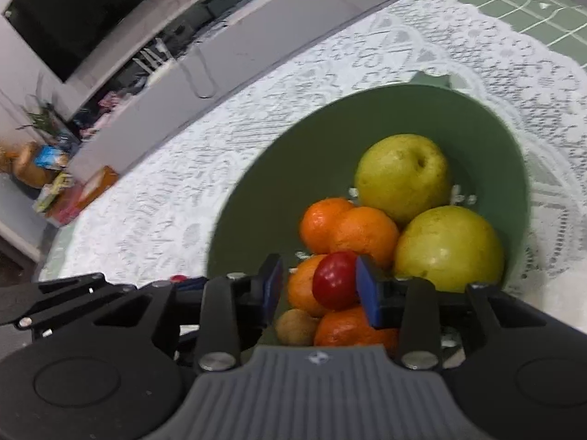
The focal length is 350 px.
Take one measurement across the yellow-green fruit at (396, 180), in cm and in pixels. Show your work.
Actual size ≈ 6.2 cm
Opposite edges: (359, 200), (443, 155)
Apparent size = √((443 - 359)² + (200 - 155)²) = 95 px
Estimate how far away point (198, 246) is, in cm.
36.9
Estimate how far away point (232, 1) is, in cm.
172.7
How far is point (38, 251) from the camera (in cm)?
209.2
